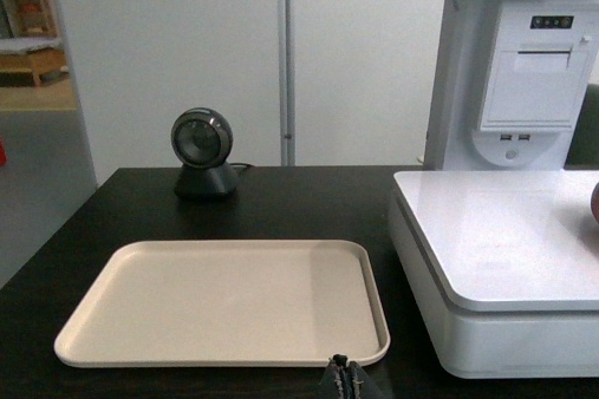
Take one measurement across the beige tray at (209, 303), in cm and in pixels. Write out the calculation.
True size ≈ 30.4 cm
Endpoints: (79, 304), (379, 302)
Size in the image = sqrt((379 - 79)^2 + (304 - 302)^2) = 300 px
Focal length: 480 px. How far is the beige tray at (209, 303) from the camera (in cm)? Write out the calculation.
Depth = focal length * true size / size in the image = 480 * 30.4 / 300 = 48.6 cm
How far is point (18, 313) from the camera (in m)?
0.488
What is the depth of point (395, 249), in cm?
59.9
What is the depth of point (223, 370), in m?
0.417
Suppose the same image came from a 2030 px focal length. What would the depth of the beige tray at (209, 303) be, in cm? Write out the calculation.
Depth = focal length * true size / size in the image = 2030 * 30.4 / 300 = 205.7 cm
